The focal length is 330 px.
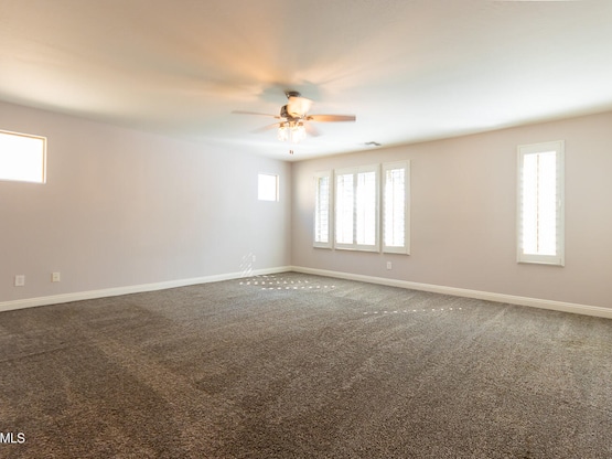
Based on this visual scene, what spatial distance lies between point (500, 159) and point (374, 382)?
411cm

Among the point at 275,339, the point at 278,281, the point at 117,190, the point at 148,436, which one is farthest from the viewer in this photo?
the point at 278,281

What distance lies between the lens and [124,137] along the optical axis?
201 inches

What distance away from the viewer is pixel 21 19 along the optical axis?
234cm

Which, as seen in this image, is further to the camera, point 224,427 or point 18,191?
point 18,191

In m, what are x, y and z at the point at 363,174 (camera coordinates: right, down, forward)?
(1.12, -1.07, 6.49)

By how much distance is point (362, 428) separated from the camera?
1.84 meters

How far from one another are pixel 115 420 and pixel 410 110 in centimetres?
423

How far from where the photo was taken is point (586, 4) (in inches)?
85.7

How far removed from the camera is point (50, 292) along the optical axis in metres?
4.43

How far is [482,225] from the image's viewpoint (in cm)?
513

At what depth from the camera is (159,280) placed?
5550 mm

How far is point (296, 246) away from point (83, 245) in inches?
166

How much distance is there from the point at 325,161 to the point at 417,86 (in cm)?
372

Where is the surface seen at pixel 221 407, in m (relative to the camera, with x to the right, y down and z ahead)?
(-0.53, 1.10, 2.02)

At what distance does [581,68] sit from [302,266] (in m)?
5.69

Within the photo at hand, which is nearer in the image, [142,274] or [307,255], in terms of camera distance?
[142,274]

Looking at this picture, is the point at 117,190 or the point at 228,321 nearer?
the point at 228,321

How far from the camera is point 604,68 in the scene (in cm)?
307

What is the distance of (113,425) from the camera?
1820 mm

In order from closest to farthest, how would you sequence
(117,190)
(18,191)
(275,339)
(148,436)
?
(148,436) < (275,339) < (18,191) < (117,190)

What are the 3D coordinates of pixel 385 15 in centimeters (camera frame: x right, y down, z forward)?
(55, -148, 229)

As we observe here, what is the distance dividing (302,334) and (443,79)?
9.62 ft
